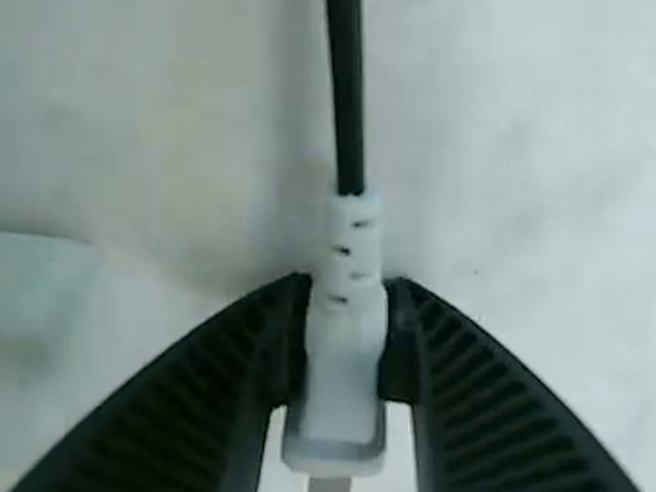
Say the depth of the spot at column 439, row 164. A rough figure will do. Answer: 11 cm
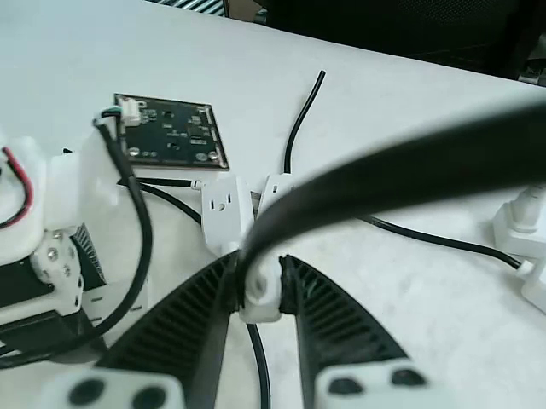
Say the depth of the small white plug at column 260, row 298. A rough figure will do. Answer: 12 cm
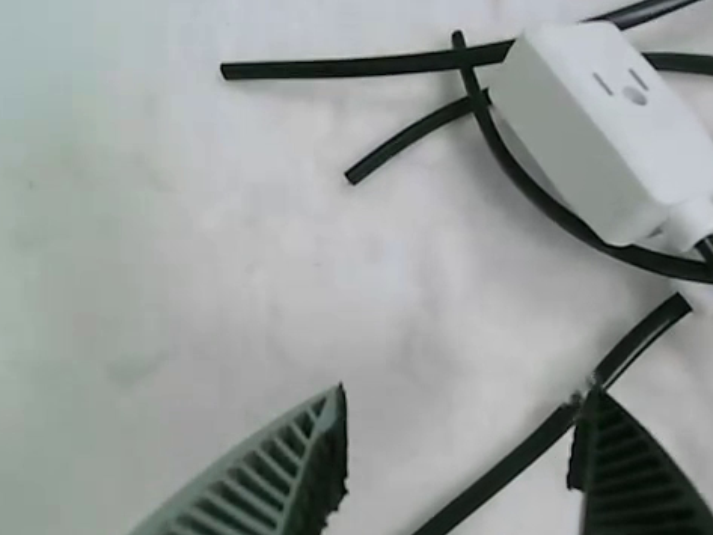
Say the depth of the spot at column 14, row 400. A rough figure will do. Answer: 19 cm
